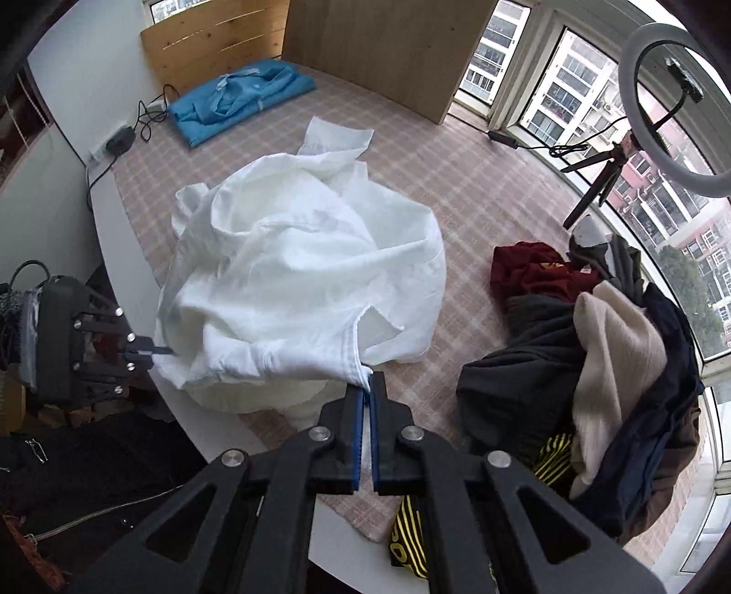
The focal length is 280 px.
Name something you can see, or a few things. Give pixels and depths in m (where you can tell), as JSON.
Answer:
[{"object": "ring light", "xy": [667, 105]}, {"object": "checked mat", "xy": [457, 151], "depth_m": 0.443}, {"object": "white garment", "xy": [297, 283]}]

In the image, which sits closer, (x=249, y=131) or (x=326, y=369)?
(x=326, y=369)

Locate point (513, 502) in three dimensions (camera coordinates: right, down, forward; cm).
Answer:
(3.6, 4.7, 4.9)

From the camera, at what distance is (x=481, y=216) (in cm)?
38.9

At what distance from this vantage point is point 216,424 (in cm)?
26.5

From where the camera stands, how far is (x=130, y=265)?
32.2 centimetres

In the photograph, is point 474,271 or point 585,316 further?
point 474,271

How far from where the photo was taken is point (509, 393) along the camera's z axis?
0.233 meters

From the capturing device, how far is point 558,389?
208 mm

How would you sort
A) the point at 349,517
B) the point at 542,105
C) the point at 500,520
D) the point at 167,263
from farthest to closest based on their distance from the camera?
the point at 542,105, the point at 167,263, the point at 349,517, the point at 500,520

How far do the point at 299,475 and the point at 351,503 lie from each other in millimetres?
247

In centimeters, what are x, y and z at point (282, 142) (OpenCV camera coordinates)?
(-14.6, -28.7, 42.0)

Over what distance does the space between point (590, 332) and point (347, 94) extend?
625 millimetres

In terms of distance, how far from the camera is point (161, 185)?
0.378 m

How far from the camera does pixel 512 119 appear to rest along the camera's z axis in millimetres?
457

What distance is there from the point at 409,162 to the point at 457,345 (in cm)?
30.1

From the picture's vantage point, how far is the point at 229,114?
413mm

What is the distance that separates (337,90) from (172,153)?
1.259 ft
